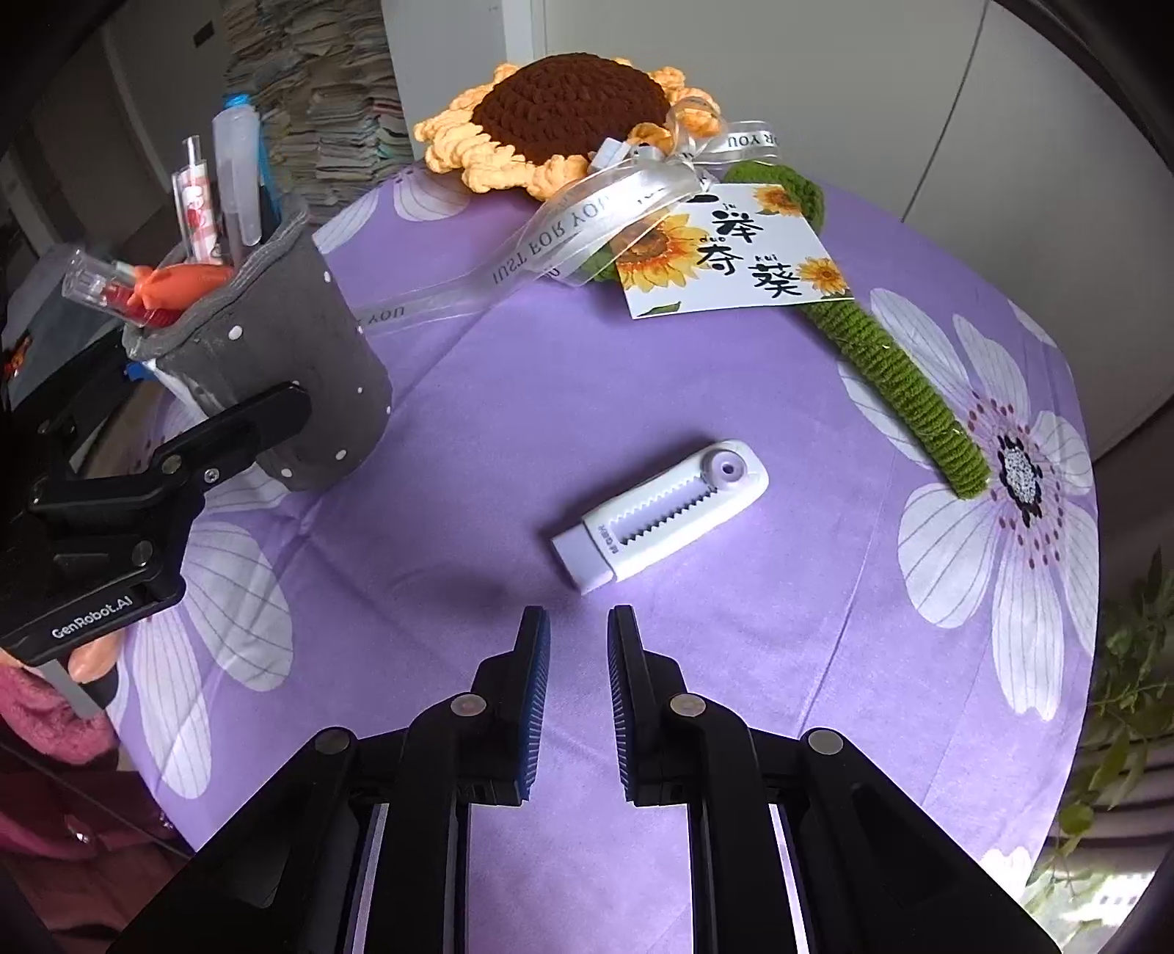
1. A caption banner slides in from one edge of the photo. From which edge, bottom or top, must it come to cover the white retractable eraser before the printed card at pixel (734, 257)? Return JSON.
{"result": "bottom"}
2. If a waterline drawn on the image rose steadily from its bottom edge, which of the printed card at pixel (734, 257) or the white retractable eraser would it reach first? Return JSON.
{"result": "the white retractable eraser"}
